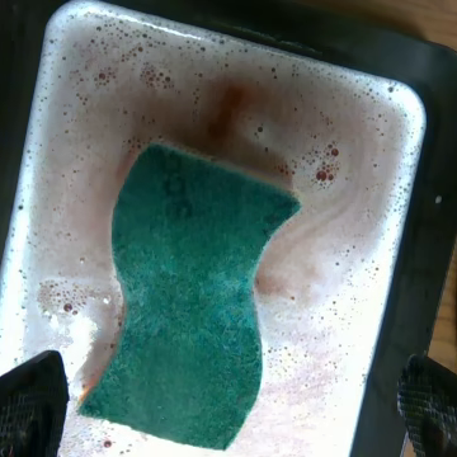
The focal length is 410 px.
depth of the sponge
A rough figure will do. 18 centimetres
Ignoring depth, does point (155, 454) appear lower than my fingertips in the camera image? yes
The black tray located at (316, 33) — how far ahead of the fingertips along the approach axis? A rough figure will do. 13 centimetres
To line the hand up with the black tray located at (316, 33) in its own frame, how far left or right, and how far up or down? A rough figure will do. 4 centimetres to the right, 7 centimetres up
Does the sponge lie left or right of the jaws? left
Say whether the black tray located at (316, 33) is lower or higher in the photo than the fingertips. higher
